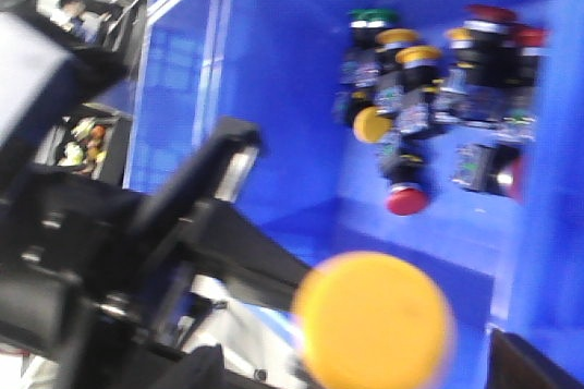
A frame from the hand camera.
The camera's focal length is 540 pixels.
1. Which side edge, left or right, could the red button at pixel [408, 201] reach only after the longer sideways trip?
left
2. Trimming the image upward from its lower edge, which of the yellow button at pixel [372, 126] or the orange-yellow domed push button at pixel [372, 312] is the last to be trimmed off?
the yellow button
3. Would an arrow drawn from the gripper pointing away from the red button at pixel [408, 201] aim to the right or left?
left
